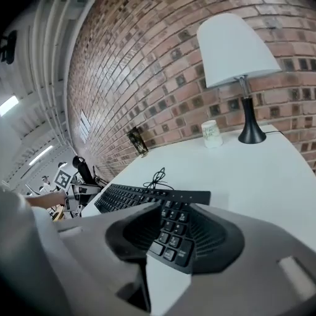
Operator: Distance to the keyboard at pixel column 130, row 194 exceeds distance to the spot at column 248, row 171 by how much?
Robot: roughly 123 millimeters
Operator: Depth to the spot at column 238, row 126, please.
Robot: roughly 295 millimeters
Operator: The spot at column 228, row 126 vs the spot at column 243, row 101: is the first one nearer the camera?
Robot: no
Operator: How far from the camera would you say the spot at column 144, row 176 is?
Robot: roughly 392 millimeters
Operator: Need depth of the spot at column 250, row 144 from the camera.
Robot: roughly 198 millimeters
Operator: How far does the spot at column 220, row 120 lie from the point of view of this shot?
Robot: roughly 334 millimeters
